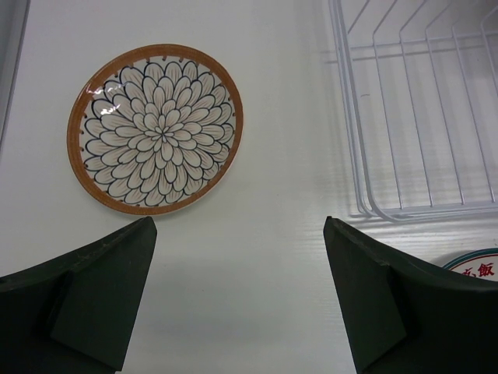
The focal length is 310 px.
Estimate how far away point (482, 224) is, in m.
0.32
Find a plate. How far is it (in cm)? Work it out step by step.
Pixel: (154, 128)
Endpoints: (68, 129), (241, 129)
Apparent size = 241 - 68 = 173 px
Real size ≈ 19.7 cm
Distance = focal length · real size / apparent size = 310 · 19.7 / 173 = 35.3 cm
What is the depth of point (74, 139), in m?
0.34
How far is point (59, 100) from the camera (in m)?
0.40
